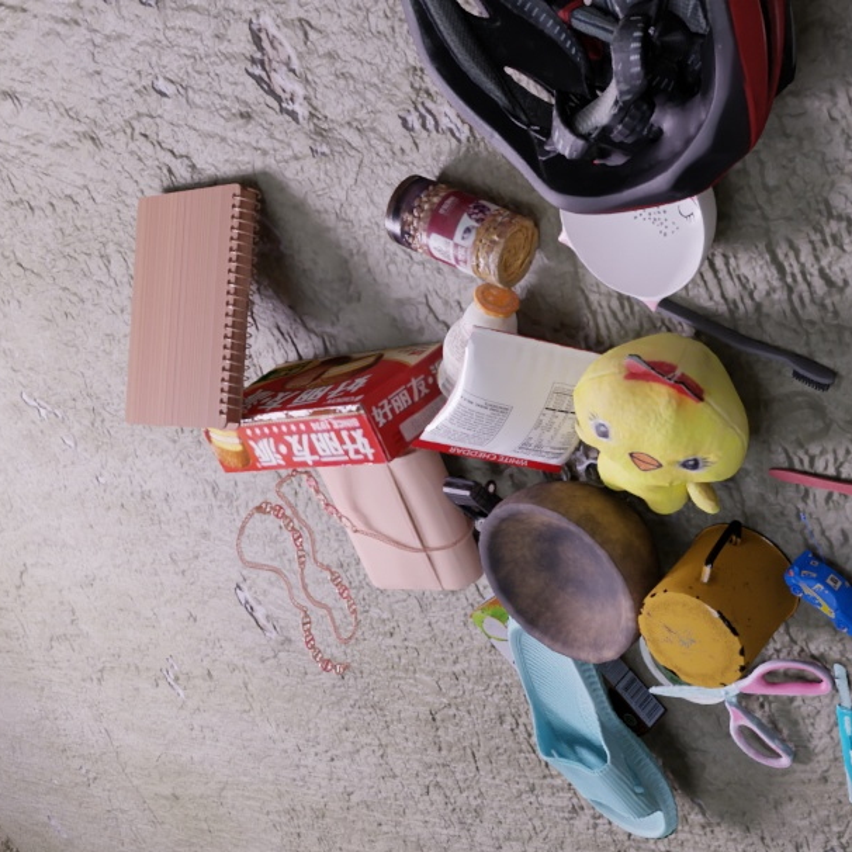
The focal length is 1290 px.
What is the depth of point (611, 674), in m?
1.216
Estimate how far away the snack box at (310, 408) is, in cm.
114.7
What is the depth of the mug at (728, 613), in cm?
101.7
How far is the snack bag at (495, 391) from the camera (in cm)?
101.6
